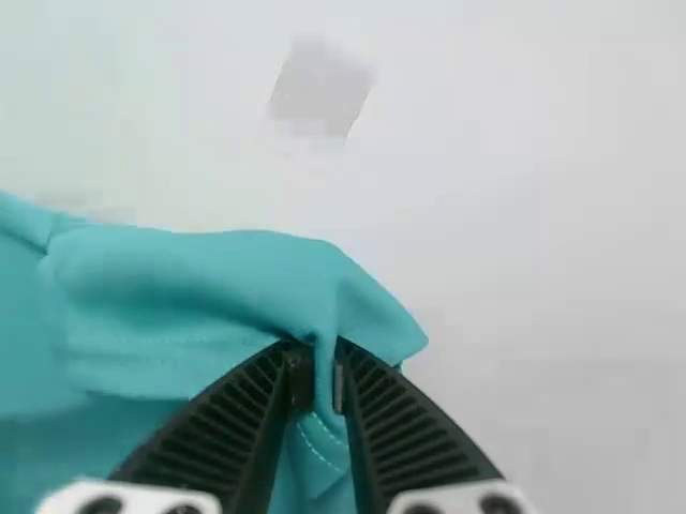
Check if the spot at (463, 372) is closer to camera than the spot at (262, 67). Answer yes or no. no
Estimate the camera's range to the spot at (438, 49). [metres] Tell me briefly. It's about 0.321 metres away.
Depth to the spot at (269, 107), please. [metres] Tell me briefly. Around 0.332 metres.
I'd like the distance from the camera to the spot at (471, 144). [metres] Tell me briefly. The spot at (471, 144) sits about 0.343 metres away.
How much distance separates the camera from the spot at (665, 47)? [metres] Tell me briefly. The depth is 0.320 metres.
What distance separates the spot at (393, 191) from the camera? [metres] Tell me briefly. Approximately 0.353 metres.
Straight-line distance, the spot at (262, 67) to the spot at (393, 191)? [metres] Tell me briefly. Around 0.123 metres, point to point.
